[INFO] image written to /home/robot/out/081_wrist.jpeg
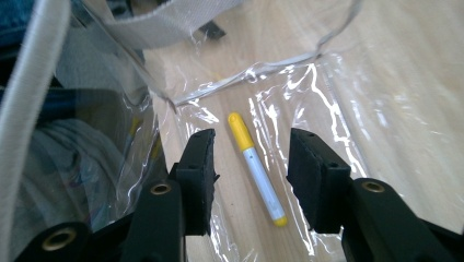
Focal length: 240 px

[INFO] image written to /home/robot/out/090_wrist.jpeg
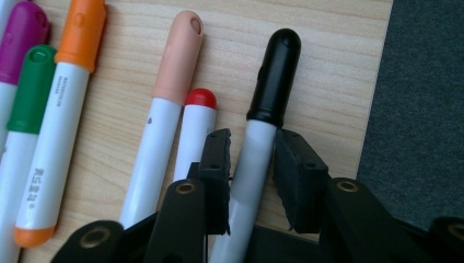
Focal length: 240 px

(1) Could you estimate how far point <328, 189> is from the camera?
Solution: 2.6 in
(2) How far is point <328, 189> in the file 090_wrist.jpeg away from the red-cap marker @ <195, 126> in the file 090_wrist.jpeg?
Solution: 2.6 in
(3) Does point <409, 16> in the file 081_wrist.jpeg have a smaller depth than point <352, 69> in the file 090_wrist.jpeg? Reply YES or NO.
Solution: NO
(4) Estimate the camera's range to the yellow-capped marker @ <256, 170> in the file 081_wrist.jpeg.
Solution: 10.2 in
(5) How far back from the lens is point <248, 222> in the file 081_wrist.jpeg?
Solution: 10.2 in
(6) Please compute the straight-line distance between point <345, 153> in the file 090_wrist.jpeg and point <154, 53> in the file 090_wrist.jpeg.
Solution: 4.4 in
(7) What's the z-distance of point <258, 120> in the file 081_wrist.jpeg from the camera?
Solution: 11.3 in
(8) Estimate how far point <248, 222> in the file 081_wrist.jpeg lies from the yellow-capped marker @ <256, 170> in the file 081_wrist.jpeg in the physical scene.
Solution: 2.3 in
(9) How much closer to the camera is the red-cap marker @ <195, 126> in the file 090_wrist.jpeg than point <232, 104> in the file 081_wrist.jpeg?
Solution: 7.1 in
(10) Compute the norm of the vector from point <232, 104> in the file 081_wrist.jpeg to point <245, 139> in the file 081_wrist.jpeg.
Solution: 2.0 in
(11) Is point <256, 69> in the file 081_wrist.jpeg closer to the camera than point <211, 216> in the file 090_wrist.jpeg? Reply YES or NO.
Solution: NO
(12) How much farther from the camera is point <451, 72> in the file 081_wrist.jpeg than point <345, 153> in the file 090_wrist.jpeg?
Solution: 6.9 in
